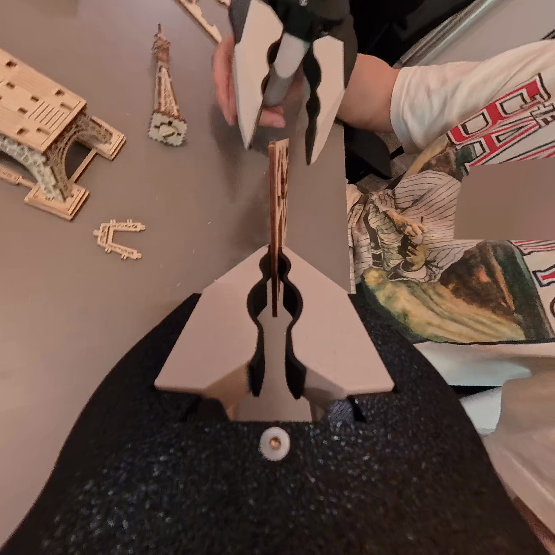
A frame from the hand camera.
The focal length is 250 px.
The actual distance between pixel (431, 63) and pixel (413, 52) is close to 28cm.
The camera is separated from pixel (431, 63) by 261cm.
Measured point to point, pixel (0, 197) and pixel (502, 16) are 351cm apart.
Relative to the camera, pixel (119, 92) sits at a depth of 21cm.
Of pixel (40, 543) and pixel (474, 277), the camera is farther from pixel (474, 277).
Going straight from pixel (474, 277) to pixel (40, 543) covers 37cm.
